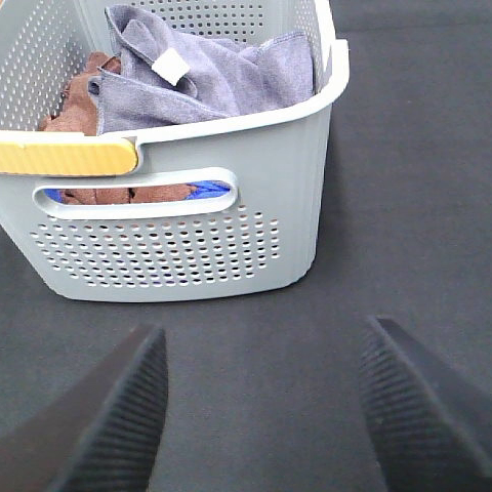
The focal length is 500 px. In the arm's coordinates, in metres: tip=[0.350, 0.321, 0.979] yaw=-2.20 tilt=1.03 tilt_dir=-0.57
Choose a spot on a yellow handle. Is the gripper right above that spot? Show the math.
Yellow handle: pixel (35, 155)
Going straight down, the gripper lands: below the image
Offset right in the image ≈ -0.122 m
Offset up in the image ≈ 0.144 m
Image right, in the arm's axes = (cos(yaw), sin(yaw)) = (cos(-2.20), sin(-2.20)) = (-0.589, -0.808)
Image up, in the arm's axes = (-sin(yaw), cos(yaw)) = (0.808, -0.589)
Move = offset right * image right + offset up * image up = -0.122 * (-0.589, -0.808) + 0.144 * (0.808, -0.589) = (0.188, 0.014) m
Target = tip + move = (0.350, 0.321) + (0.188, 0.014) = (0.538, 0.335) m
Length of the move = sqrt(0.188^2 + 0.014^2) = 0.189 m
Lined up (within 0.02 m)? 0.189 >= 0.02, so no
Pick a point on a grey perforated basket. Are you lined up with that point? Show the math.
Grey perforated basket: pixel (189, 256)
Going straight down, the gripper lands: below the image
Offset right in the image ≈ -0.062 m
Offset up in the image ≈ 0.152 m
Image right, in the arm's axes = (cos(yaw), sin(yaw)) = (cos(-2.20), sin(-2.20)) = (-0.589, -0.808)
Image up, in the arm's axes = (-sin(yaw), cos(yaw)) = (0.808, -0.589)
Move = offset right * image right + offset up * image up = -0.062 * (-0.589, -0.808) + 0.152 * (0.808, -0.589) = (0.159, -0.039) m
Target = tip + move = (0.350, 0.321) + (0.159, -0.039) = (0.509, 0.282) m
Length of the move = sqrt(0.159^2 + (-0.039)^2) = 0.164 m
Lined up (within 0.02 m)? 0.164 >= 0.02, so no
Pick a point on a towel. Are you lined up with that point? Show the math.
Towel: pixel (210, 73)
Going straight down, the gripper lands: below the image
Offset right in the image ≈ -0.055 m
Offset up in the image ≈ 0.349 m
Image right, in the arm's axes = (cos(yaw), sin(yaw)) = (cos(-2.20), sin(-2.20)) = (-0.589, -0.808)
Image up, in the arm's axes = (-sin(yaw), cos(yaw)) = (0.808, -0.589)
Move = offset right * image right + offset up * image up = -0.055 * (-0.589, -0.808) + 0.349 * (0.808, -0.589) = (0.314, -0.161) m
Target = tip + move = (0.350, 0.321) + (0.314, -0.161) = (0.664, 0.160) m
Length of the move = sqrt(0.314^2 + (-0.161)^2) = 0.353 m
Lined up (within 0.02 m)? 0.353 >= 0.02, so no
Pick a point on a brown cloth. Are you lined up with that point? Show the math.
Brown cloth: pixel (76, 97)
Going straight down, the gripper lands: below the image
Offset right in the image ≈ -0.187 m
Offset up in the image ≈ 0.347 m
Image right, in the arm's axes = (cos(yaw), sin(yaw)) = (cos(-2.20), sin(-2.20)) = (-0.589, -0.808)
Image up, in the arm's axes = (-sin(yaw), cos(yaw)) = (0.808, -0.589)
Move = offset right * image right + offset up * image up = -0.187 * (-0.589, -0.808) + 0.347 * (0.808, -0.589) = (0.391, -0.053) m
Target = tip + move = (0.350, 0.321) + (0.391, -0.053) = (0.741, 0.268) m
Length of the move = sqrt(0.391^2 + (-0.053)^2) = 0.395 m
Lined up (within 0.02 m)? 0.395 >= 0.02, so no
